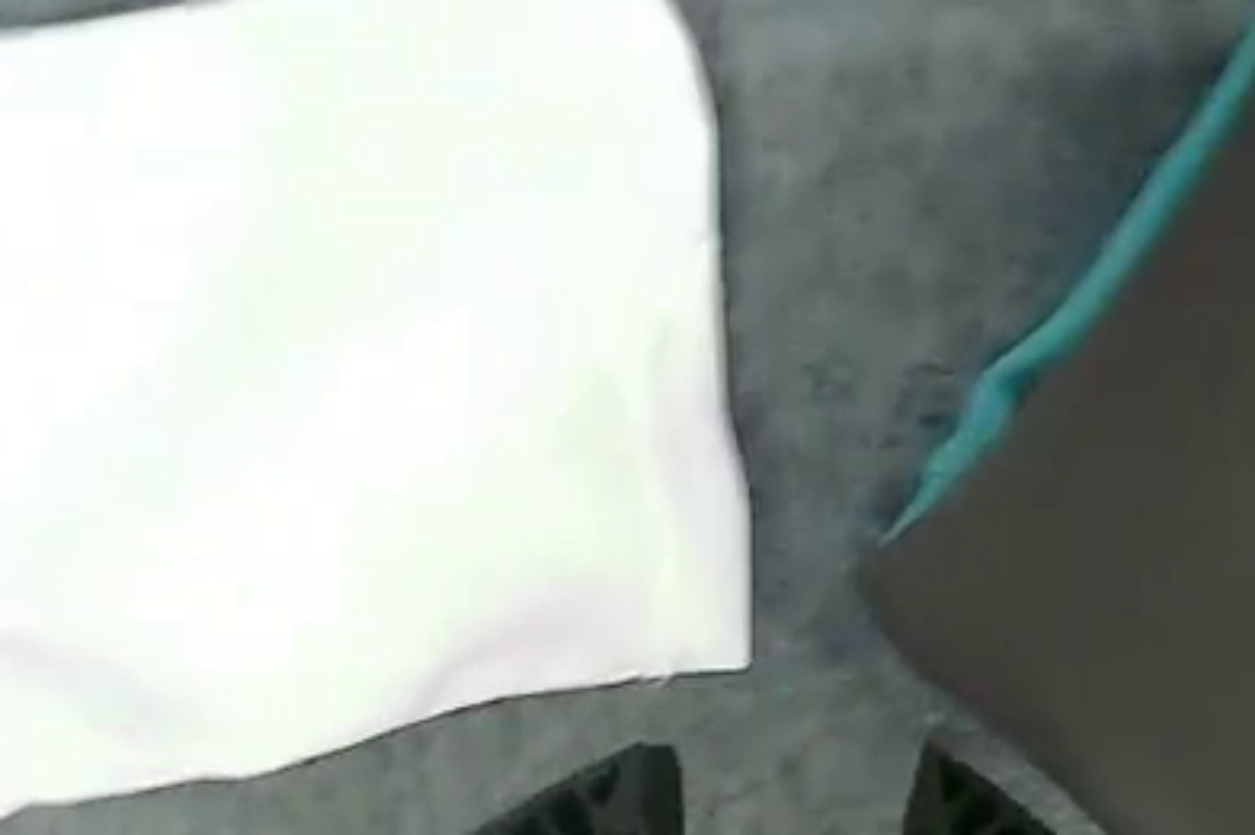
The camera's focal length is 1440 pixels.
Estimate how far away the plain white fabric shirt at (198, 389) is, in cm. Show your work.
Actual size ≈ 13.2 cm
Endpoints: (120, 18), (278, 763)
Size in pixels = sqrt((278 - 120)^2 + (763 - 18)^2) = 762 px
Depth = focal length * actual size / size in pixels = 1440 * 13.2 / 762 = 24.9 cm
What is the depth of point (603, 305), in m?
0.262
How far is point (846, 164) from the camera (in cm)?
26.4
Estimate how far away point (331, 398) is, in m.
0.257
